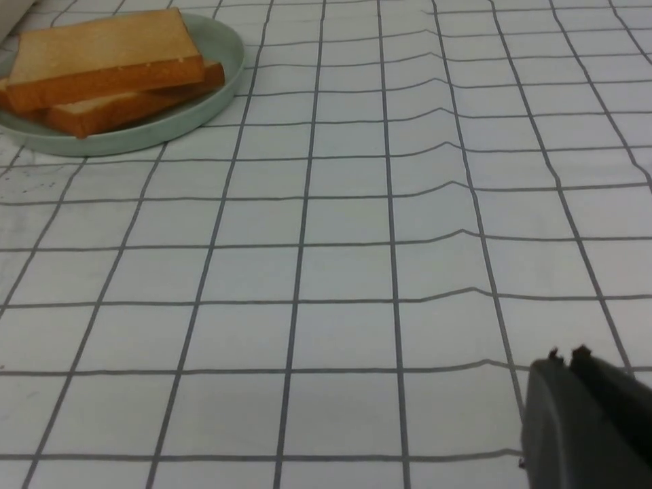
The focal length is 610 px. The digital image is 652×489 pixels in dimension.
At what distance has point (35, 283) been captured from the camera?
1.027 ft

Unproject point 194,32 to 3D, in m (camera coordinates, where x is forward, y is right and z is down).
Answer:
(0.491, -0.104, -0.168)

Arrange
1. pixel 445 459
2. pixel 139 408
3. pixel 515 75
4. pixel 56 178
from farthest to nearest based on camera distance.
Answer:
pixel 515 75 → pixel 56 178 → pixel 139 408 → pixel 445 459

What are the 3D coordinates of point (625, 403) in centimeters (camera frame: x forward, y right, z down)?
(9.0, 4.4, 2.3)

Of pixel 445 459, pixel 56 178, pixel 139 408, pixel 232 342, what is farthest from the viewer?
pixel 56 178

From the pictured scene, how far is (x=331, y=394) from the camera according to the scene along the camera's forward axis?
9.94 inches

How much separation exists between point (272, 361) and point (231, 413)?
0.029 m

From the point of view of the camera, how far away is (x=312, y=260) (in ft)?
1.021

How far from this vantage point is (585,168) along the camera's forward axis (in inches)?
13.77

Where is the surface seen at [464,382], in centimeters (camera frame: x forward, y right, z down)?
(25.2, 5.7, 5.7)

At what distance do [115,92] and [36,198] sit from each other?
0.264 ft

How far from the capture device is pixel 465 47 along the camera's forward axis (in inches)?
18.40

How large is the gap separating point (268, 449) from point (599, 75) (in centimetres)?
34.0

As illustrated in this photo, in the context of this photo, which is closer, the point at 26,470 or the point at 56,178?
the point at 26,470

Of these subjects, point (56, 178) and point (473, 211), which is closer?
point (473, 211)

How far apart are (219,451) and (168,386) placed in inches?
1.57

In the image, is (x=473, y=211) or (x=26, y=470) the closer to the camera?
(x=26, y=470)

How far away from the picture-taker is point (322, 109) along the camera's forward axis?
419mm

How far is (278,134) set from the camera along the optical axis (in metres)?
0.399

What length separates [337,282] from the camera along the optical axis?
0.299m

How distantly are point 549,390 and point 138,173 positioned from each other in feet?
1.069

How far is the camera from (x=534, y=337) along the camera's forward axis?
0.266 metres

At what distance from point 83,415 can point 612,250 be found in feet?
0.831
